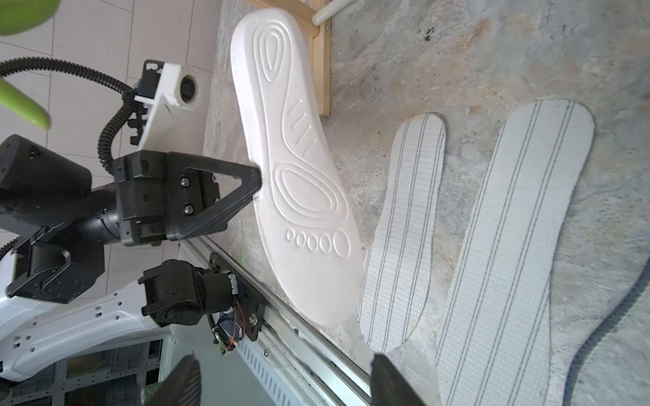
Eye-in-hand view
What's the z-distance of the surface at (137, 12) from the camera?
about 59.1cm
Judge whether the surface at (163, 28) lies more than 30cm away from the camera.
yes
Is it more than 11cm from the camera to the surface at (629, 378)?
yes
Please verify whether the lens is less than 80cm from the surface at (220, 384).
yes
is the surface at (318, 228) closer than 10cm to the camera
no
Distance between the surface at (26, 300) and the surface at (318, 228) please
about 29.9cm
